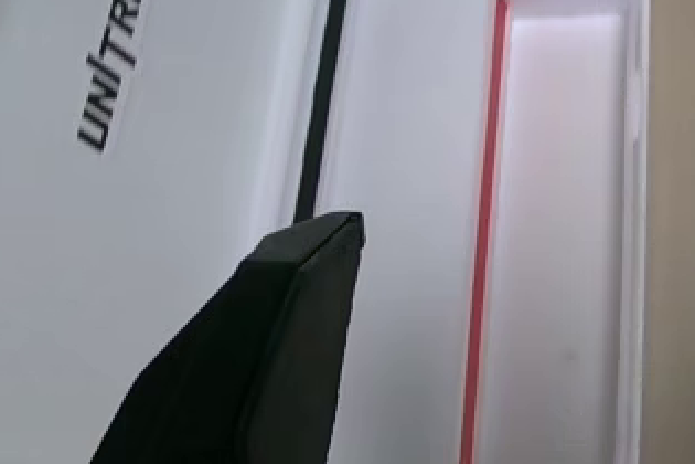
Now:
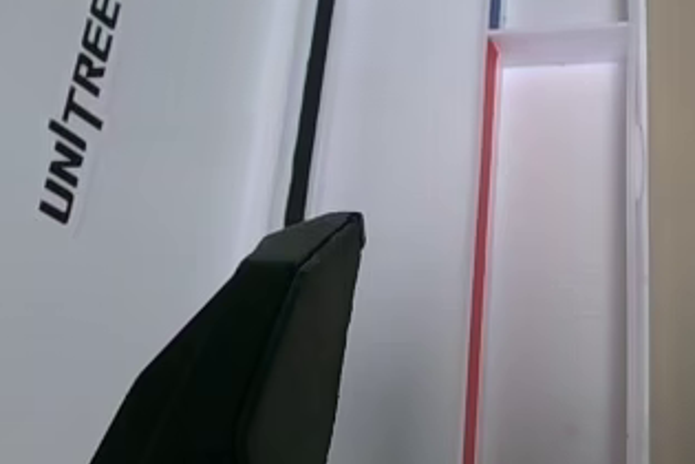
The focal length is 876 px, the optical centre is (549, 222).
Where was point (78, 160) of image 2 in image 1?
[112, 93]
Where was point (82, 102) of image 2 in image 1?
[117, 40]
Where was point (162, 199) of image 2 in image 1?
[189, 135]
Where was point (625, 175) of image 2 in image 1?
[626, 121]
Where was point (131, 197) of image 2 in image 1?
[161, 132]
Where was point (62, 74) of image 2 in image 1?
[99, 13]
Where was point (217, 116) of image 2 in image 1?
[241, 60]
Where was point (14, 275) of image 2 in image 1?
[53, 196]
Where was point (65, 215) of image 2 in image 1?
[100, 143]
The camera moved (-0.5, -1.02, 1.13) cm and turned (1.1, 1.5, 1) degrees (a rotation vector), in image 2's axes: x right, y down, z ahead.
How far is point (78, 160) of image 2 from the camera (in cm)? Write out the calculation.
Same point in image 1: (112, 93)
Lens distortion: small
Corrected for the turn = (112, 93) rotated by (-1.1, -1.5, -1) degrees = (82, 116)
Shift in y = 116 - 160 = -44 px
Pixels from centre = 116 - 222 = -106 px
Depth = (focal length * move down - pixels from centre * move ahead) / shift = (876 * (-1.02) - (-106) * 1.13) / (-44) = (-893.52 - (-119.78)) / (-44) = -773.74 / (-44) = 17.6 cm
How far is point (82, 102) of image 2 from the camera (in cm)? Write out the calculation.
Same point in image 1: (117, 40)
Lens distortion: small
Corrected for the turn = (117, 40) rotated by (-1.1, -1.5, -1) degrees = (87, 63)
Shift in y = 63 - 102 = -39 px
Pixels from centre = 63 - 222 = -159 px
Depth = (focal length * move down - pixels from centre * move ahead) / shift = (876 * (-1.02) - (-159) * 1.13) / (-39) = (-893.52 - (-179.67)) / (-39) = -713.85 / (-39) = 18.3 cm
